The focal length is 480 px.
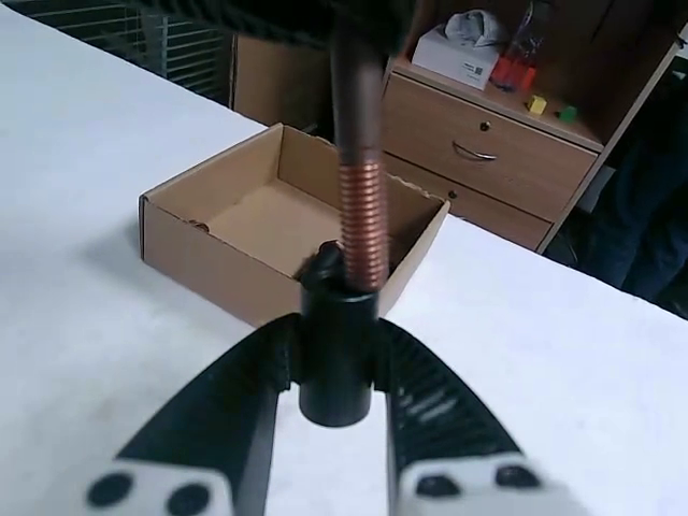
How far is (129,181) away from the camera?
36.0 centimetres

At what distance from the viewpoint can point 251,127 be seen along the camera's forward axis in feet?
1.575

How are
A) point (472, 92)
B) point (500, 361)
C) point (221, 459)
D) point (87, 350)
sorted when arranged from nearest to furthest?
point (221, 459) < point (87, 350) < point (500, 361) < point (472, 92)

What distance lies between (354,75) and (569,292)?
0.386m

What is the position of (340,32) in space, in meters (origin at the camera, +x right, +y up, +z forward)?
(-0.003, 0.044, 0.096)

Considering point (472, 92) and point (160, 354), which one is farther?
point (472, 92)

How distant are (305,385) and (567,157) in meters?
1.212

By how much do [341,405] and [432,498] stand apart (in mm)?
59

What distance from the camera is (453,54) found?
46.93 inches

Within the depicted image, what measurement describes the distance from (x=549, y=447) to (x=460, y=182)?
105.9 cm

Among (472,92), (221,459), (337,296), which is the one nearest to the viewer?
(221,459)

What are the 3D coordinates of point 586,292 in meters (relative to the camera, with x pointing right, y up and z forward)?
(0.207, -0.031, 0.434)

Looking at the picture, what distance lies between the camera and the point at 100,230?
0.314m

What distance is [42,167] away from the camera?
34.3cm

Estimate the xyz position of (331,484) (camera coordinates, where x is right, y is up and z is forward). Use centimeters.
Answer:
(-1.1, -11.0, 23.8)

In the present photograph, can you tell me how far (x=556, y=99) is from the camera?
1328 mm

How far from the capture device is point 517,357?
349mm

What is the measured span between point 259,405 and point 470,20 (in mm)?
1314

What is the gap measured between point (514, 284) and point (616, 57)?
1.141 metres

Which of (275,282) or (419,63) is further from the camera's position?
(419,63)

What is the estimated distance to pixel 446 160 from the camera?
126.7 centimetres

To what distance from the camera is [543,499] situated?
0.245ft

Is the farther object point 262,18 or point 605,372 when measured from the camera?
point 605,372
